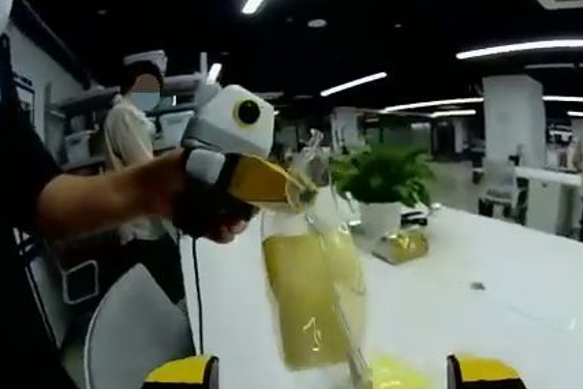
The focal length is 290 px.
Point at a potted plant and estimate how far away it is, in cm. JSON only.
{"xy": [385, 176], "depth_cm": 87.3}
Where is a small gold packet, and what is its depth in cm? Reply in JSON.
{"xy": [406, 245], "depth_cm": 76.7}
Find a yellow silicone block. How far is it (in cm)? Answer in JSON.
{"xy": [397, 388], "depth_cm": 31.7}
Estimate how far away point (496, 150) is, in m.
4.561
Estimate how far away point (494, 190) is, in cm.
302.2
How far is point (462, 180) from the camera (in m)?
4.641
